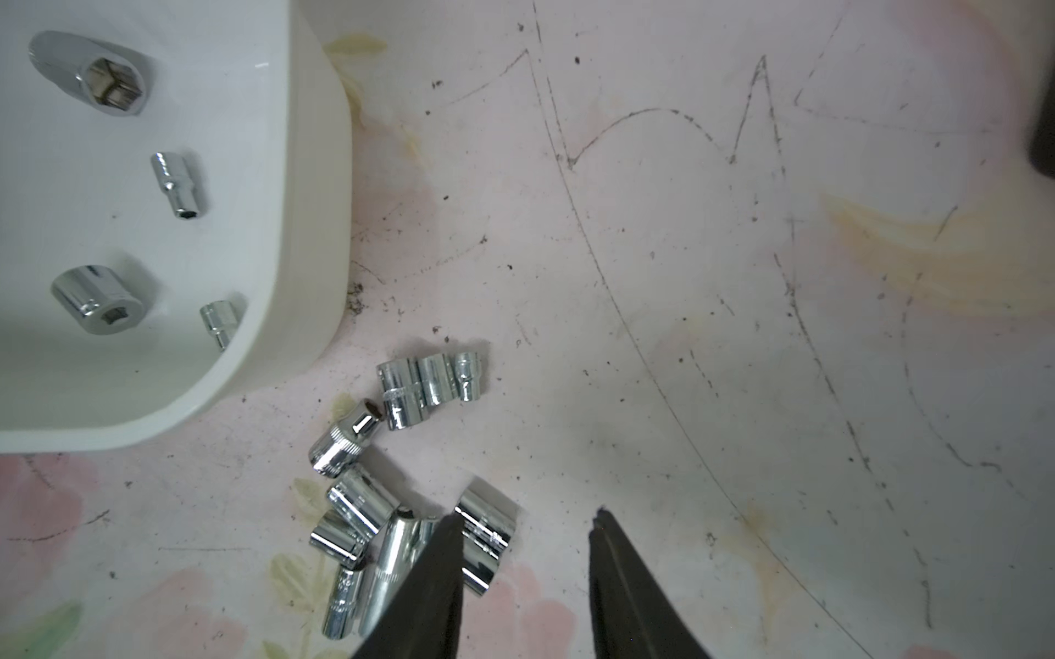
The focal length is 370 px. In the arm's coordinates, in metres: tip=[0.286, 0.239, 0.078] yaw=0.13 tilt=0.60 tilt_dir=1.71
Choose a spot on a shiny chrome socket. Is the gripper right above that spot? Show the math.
Shiny chrome socket: pixel (338, 447)
Going straight down, the gripper lands at: (525, 471)
Offset right in the picture: about -0.074 m
Offset up in the picture: about 0.012 m
Picture right, in the arm's axes = (cos(yaw), sin(yaw)) = (cos(0.13), sin(0.13)) = (0.992, 0.130)
Picture up, in the arm's axes = (-sin(yaw), cos(yaw)) = (-0.130, 0.992)
Move = offset right * picture right + offset up * picture up = -0.074 * (0.992, 0.130) + 0.012 * (-0.130, 0.992) = (-0.075, 0.002) m
Goal = tip + move = (0.286, 0.239) + (-0.075, 0.002) = (0.211, 0.241) m
Length of the move = sqrt((-0.075)^2 + 0.002^2) = 0.075 m
Lined up (within 0.02 m)? 0.075 >= 0.02, so no
